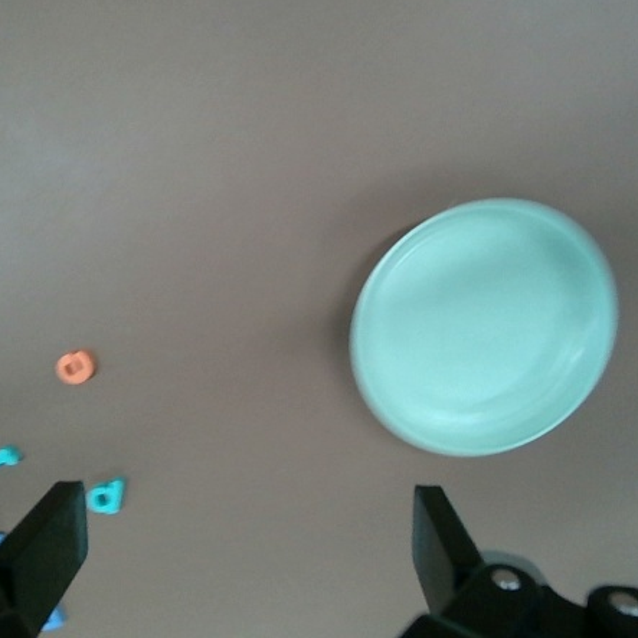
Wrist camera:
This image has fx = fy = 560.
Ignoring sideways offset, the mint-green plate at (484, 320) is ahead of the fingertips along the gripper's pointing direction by 273 millimeters.
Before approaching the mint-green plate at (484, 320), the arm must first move 164 millimeters to the right and 8 millimeters up.
